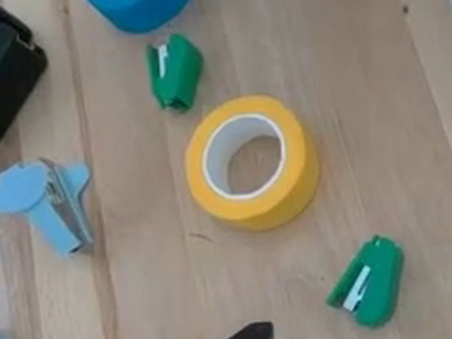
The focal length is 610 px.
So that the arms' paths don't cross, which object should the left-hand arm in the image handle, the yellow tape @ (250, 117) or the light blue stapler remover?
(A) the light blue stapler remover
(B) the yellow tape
(A) the light blue stapler remover
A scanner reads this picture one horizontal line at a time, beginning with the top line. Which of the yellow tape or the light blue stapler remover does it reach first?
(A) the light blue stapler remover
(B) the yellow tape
(B) the yellow tape
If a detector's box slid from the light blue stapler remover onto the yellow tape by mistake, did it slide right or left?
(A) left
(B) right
(B) right
